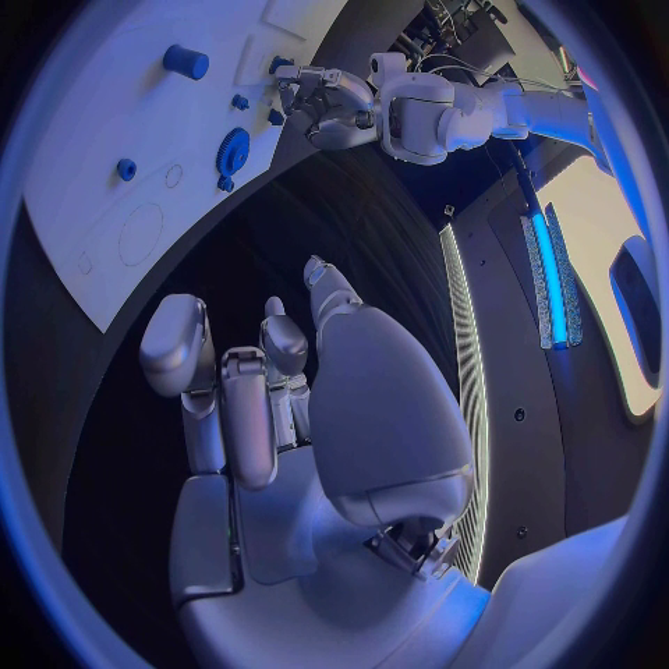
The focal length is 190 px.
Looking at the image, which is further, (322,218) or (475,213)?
(475,213)

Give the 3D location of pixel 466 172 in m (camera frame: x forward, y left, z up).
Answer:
(1.898, -1.987, 1.887)

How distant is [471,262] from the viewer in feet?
5.355

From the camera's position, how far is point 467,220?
1977 millimetres

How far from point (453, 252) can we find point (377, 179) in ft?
3.902

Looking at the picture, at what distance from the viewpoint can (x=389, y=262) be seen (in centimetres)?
114.3

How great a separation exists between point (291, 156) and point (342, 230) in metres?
0.562

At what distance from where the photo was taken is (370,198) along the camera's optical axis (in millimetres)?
1371

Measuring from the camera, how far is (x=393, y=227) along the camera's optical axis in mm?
1423

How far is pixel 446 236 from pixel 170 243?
9.663 feet

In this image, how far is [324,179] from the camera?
1079 mm

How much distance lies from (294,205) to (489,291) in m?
1.683

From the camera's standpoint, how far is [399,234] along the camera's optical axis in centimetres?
144.1

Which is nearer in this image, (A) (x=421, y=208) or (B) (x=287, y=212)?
(B) (x=287, y=212)

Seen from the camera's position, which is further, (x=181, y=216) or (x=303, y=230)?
(x=303, y=230)

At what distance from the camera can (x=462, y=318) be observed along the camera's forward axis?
1.459 meters

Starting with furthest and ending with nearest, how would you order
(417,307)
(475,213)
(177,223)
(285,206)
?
(475,213), (417,307), (285,206), (177,223)

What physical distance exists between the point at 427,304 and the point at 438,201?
1.849 m

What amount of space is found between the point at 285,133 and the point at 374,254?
2.766ft

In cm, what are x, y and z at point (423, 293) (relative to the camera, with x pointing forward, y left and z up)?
(130.5, -71.2, 25.1)

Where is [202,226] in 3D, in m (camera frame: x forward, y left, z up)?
(0.260, 0.217, 0.149)

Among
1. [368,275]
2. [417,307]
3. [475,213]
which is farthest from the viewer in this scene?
[475,213]

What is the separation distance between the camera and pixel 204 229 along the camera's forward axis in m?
0.271
